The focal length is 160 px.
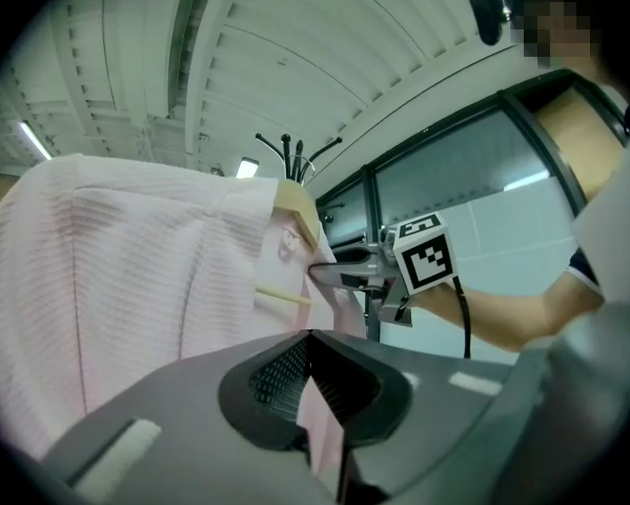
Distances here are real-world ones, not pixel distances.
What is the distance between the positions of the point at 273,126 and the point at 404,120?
4.398 ft

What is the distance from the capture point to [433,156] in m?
1.126

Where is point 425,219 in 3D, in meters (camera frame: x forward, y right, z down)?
(0.179, 0.142, -0.043)

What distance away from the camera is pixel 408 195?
51.83 inches

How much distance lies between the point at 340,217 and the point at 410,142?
47.45 inches

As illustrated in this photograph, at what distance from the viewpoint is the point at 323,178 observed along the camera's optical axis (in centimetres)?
201.5

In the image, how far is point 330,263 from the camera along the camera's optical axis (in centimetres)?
22.4

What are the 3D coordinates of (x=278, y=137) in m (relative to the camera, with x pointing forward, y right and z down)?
(1.615, -0.431, -1.367)

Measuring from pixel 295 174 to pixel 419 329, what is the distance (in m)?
1.301

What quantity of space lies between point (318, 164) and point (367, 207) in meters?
0.912

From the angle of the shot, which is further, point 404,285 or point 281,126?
point 281,126

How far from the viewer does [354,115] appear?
1322 millimetres

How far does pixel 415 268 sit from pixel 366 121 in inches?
68.47

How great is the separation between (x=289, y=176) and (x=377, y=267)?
43.4 cm

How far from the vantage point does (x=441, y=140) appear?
106.2 cm

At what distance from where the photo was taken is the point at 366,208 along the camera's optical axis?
1.552 metres

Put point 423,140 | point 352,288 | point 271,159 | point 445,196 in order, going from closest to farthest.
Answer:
1. point 352,288
2. point 445,196
3. point 423,140
4. point 271,159

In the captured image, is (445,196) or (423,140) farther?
(423,140)

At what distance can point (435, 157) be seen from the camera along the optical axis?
110.9cm

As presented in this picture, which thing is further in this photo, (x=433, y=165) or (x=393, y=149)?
(x=393, y=149)

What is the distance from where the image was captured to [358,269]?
200 mm

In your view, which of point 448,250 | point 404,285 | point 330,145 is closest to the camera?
point 448,250

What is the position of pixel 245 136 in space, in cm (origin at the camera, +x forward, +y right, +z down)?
(156.5, -82.6, -140.0)
